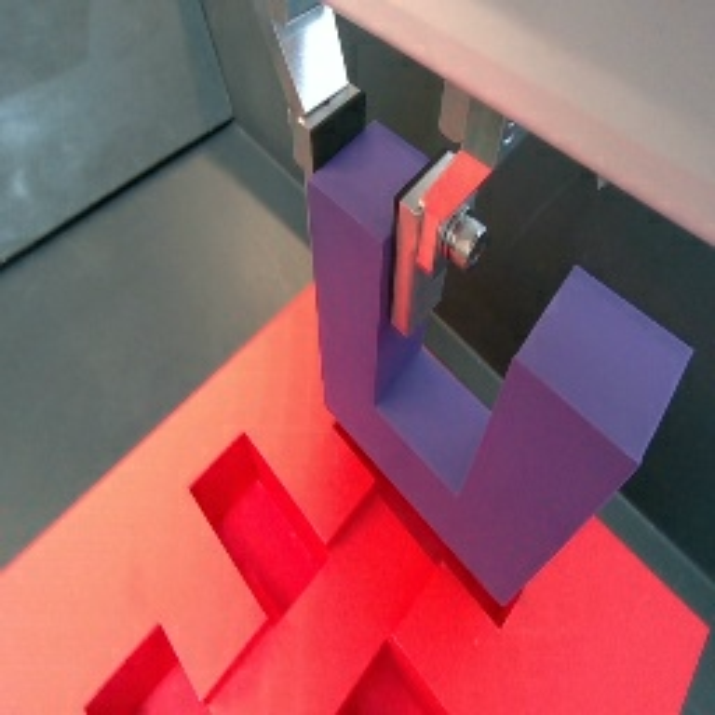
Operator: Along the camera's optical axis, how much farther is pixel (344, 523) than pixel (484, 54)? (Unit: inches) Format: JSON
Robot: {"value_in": 5.4}
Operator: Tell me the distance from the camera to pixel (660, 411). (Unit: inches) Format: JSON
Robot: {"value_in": 3.8}
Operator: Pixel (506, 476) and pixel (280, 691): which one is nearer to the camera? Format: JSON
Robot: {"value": "pixel (506, 476)"}
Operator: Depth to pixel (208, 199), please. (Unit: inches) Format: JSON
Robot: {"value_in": 15.0}
